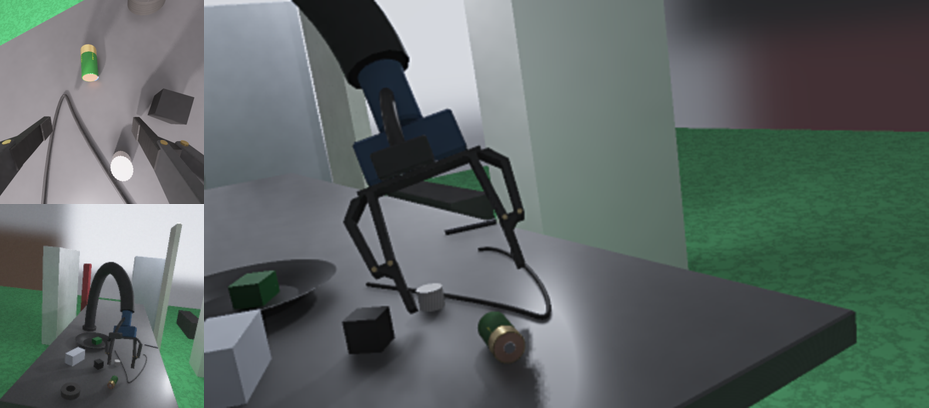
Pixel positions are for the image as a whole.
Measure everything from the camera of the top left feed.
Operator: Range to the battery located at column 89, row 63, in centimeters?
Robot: It's about 13.5 centimeters away.
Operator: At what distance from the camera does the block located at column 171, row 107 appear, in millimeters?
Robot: Close to 99 millimeters.
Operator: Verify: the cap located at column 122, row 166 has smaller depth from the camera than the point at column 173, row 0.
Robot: Yep.
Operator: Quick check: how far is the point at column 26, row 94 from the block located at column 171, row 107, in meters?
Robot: ~0.232 meters
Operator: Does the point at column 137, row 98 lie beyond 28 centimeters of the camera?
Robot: Nope.
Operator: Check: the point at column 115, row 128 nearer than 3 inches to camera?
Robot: Nope.
